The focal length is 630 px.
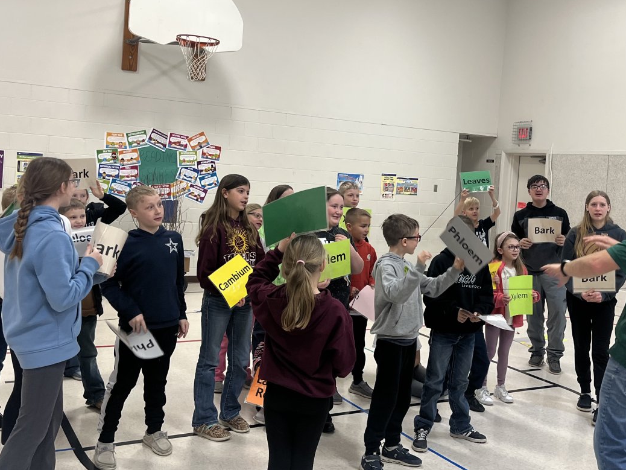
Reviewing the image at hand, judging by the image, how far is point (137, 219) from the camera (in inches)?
133

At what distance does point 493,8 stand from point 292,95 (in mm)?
4141

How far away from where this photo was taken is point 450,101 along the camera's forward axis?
10.2 metres

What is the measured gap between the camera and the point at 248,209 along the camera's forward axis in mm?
4030

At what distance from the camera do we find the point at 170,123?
820 centimetres

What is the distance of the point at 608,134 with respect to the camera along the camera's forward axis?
873cm

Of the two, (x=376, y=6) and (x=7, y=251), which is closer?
(x=7, y=251)

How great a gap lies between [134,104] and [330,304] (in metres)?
6.23

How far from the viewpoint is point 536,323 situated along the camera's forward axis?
552 centimetres

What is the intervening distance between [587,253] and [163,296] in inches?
114

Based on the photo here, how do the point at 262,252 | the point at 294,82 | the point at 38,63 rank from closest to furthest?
the point at 262,252 → the point at 38,63 → the point at 294,82

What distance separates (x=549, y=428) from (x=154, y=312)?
261 cm

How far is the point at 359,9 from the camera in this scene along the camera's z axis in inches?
363

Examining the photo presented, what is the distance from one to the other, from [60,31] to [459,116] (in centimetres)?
607

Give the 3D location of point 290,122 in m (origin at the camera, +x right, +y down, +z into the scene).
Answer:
(-0.30, -1.59, 8.93)

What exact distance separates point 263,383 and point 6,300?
1.24m

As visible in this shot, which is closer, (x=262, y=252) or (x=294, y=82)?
(x=262, y=252)

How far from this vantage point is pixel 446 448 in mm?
3732

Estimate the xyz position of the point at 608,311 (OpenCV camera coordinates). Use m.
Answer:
(2.02, 0.52, 4.20)

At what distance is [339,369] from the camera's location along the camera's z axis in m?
2.50

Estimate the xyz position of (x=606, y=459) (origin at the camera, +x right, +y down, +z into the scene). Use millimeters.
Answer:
(1133, 865, 2404)

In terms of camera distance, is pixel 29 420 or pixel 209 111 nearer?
pixel 29 420

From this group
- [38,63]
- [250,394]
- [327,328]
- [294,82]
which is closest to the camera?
[327,328]
